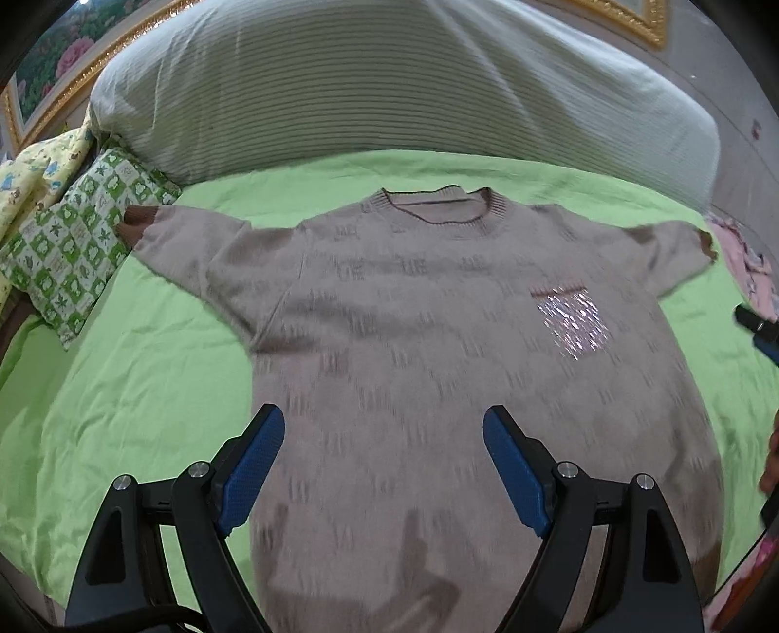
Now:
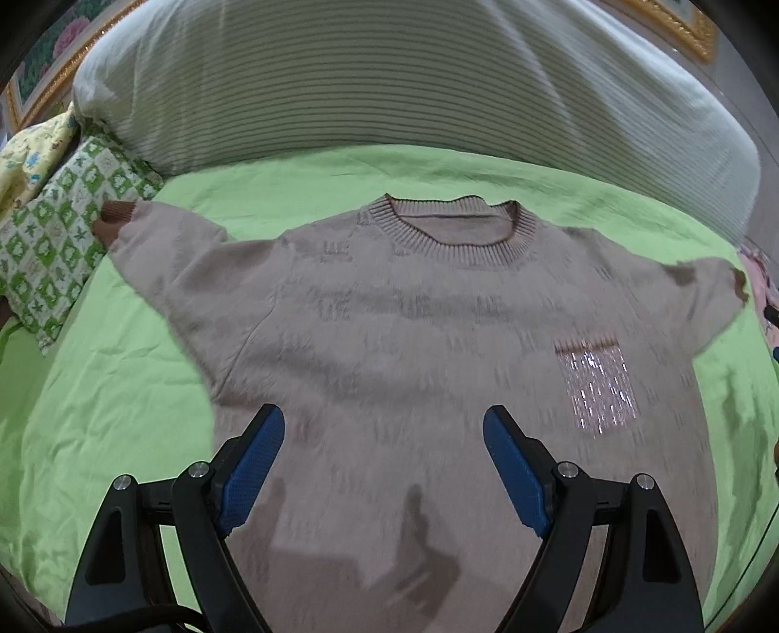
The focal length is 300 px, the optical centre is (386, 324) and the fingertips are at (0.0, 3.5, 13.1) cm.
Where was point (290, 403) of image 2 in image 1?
[322, 342]
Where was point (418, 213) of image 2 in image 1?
[409, 201]
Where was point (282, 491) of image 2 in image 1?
[318, 413]
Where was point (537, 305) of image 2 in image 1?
[512, 262]
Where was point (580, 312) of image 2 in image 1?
[550, 266]
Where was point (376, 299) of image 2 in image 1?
[382, 264]
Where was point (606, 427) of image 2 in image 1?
[584, 350]
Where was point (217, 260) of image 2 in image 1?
[248, 241]
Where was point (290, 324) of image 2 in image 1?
[316, 284]
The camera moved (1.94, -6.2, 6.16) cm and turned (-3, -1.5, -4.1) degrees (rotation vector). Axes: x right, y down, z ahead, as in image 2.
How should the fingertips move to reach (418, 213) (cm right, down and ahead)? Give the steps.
In image 1: (409, 201)
Lens distortion: too large to triangulate
Depth by eye ≈ 31.3 cm
Right of the camera ≈ 3.5 cm
Down from the camera ≈ -12.2 cm
From the fingertips = (right, down, depth) - fingertips = (3.5, -12.2, 31.3) - (0.0, 3.5, 13.1) = (3.5, -15.7, 18.2) cm
Is that point where the fingertips would close? no
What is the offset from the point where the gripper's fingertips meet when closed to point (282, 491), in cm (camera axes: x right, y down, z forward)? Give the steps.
In image 1: (318, 413)
Lens distortion: too large to triangulate
Depth by eye ≈ 18.5 cm
Right of the camera ≈ -7.6 cm
Down from the camera ≈ 12.2 cm
From the fingertips = (right, down, depth) - fingertips = (-7.6, 12.2, 18.5) - (0.0, 3.5, 13.1) = (-7.6, 8.7, 5.4) cm
Is that point where the fingertips would close? no
